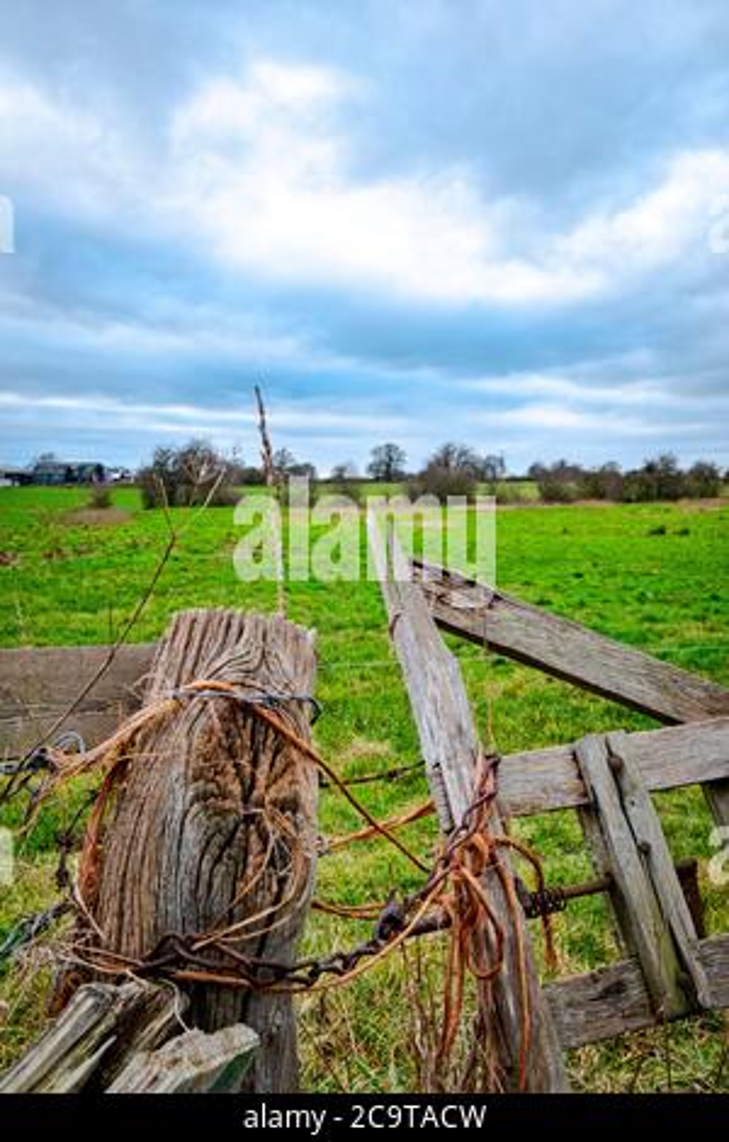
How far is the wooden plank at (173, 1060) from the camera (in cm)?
141.9
